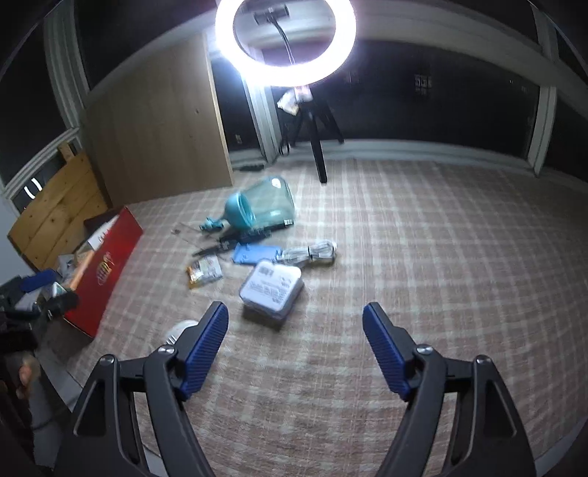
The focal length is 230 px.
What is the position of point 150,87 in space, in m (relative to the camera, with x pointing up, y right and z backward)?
(0.402, -0.366, -0.389)

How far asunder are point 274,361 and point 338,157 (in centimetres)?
49.2

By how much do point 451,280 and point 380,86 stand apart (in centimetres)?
47.4

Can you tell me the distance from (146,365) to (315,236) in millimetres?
324

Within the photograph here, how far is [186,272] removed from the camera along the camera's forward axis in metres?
0.362

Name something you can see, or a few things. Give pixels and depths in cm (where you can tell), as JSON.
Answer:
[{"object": "lighter plank panel", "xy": [55, 209]}, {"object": "ring light", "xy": [286, 40]}, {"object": "beige checked cloth", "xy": [423, 257], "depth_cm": 29.8}]

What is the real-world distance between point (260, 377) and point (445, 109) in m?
0.699

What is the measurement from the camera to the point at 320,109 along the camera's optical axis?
49.6 cm

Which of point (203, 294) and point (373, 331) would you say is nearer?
point (373, 331)

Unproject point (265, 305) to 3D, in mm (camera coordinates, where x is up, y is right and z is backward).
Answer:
(-77, -34, -268)

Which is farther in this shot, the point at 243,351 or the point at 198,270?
the point at 198,270

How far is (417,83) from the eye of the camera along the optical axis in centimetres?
39.5

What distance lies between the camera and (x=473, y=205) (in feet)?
1.144

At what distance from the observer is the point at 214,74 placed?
44.1cm

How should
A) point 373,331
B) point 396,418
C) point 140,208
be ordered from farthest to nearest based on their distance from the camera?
point 140,208, point 396,418, point 373,331

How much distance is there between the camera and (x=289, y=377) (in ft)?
0.731

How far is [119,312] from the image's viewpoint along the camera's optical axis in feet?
1.057

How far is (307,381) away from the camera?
216mm
